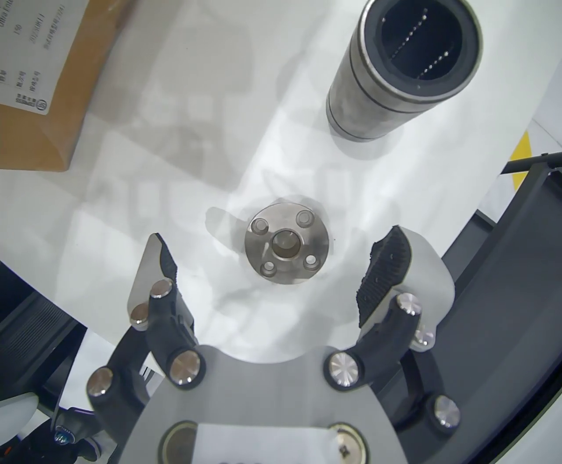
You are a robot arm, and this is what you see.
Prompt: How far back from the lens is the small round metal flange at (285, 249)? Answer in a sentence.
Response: The small round metal flange at (285, 249) appears at a camera distance of 143 mm.

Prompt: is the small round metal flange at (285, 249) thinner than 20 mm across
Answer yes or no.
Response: no

